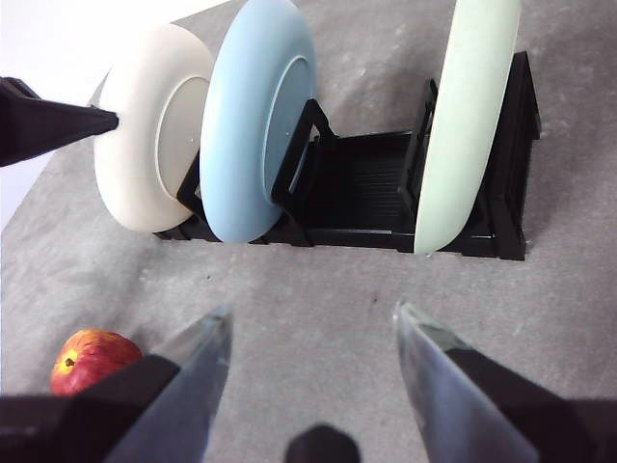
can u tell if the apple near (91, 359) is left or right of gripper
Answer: Pretty sure it's left.
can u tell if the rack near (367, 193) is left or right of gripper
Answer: Pretty sure it's right.
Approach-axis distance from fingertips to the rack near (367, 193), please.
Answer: Around 26.3 centimeters forward.
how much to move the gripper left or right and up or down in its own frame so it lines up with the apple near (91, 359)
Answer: It's 19.6 centimeters left and 17.1 centimeters down in the gripper's frame.
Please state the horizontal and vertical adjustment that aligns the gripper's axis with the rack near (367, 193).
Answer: Aligning the claw with the rack near (367, 193) in the gripper's frame takes 4.7 centimeters right and 3.8 centimeters down.
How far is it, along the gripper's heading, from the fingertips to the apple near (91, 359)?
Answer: The apple near (91, 359) is 20.0 centimeters ahead.
